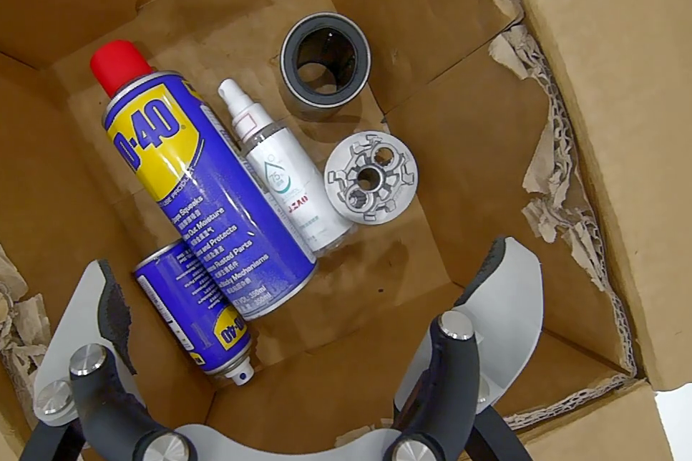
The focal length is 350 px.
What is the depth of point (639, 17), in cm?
10.2
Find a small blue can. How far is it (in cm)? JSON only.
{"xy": [181, 289], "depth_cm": 23.2}
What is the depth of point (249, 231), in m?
0.208
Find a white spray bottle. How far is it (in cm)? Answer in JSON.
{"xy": [273, 150], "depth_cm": 22.9}
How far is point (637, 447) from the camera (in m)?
0.126
